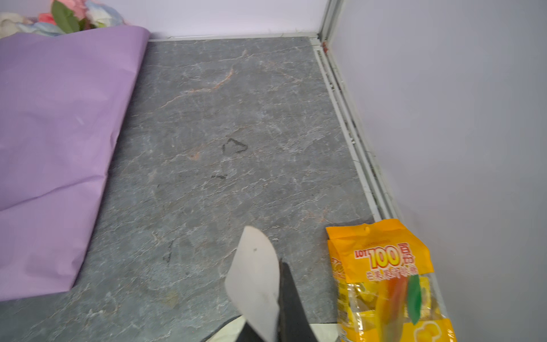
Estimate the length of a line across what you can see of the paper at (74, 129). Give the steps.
Physical size ≈ 39.2 cm
Edges: (74, 33), (74, 278)
Apparent size = 278 − 33 = 245 px
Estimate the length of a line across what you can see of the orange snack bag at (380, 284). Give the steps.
Physical size ≈ 13.1 cm
Edges: (338, 290), (435, 278)
Apparent size = √((435 − 338)² + (290 − 278)²) = 98 px
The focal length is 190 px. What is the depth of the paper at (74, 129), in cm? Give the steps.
Depth = focal length × physical size / apparent size = 190 × 39.2 / 245 = 30.4 cm
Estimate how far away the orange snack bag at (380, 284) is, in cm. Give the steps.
Depth = focal length × physical size / apparent size = 190 × 13.1 / 98 = 25.4 cm
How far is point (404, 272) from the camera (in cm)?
25.6
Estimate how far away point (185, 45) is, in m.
0.47
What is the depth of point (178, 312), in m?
0.27
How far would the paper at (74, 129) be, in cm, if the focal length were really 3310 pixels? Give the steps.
Depth = focal length × physical size / apparent size = 3310 × 39.2 / 245 = 529.6 cm
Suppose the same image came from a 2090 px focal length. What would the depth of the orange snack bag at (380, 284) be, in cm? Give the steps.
Depth = focal length × physical size / apparent size = 2090 × 13.1 / 98 = 279.4 cm
